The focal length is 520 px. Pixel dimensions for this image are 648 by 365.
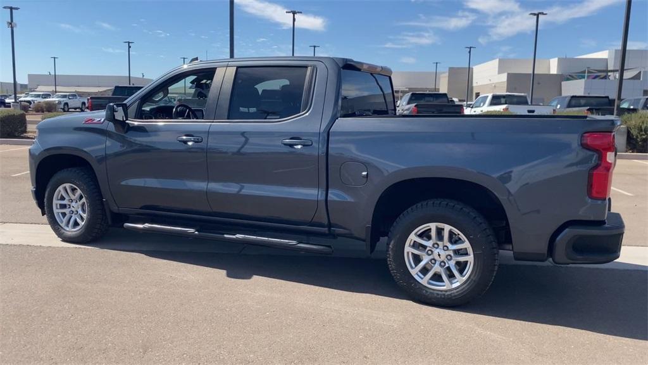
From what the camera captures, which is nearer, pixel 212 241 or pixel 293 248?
pixel 293 248

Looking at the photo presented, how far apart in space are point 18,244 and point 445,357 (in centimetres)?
481

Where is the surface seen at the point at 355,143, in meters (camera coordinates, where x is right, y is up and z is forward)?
(0.26, 0.32, 4.27)

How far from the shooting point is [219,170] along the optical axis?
15.8 ft

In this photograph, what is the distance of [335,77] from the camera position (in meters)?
4.59

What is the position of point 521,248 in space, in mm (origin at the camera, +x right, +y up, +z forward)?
(1495, -502, 3967)

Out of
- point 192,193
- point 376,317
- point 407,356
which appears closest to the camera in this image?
point 407,356

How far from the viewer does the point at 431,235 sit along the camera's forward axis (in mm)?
4164

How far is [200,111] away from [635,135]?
13.4 meters

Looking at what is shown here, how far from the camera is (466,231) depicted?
13.1 ft

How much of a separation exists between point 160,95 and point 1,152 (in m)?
10.4

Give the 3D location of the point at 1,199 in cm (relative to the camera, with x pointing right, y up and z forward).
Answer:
(-495, -27, 802)

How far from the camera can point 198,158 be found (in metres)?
4.88

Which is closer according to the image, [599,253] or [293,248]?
[599,253]

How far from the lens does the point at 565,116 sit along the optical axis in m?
4.01

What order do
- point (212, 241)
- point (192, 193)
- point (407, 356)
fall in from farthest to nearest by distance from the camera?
point (212, 241) → point (192, 193) → point (407, 356)

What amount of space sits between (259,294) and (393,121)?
1.82 metres

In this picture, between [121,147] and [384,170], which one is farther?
[121,147]

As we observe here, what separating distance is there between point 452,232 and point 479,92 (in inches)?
2734

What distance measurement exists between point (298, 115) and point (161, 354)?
2.23 meters

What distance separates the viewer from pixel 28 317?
3900 millimetres

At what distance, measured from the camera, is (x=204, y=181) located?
4.89 meters

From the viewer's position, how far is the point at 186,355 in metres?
3.35
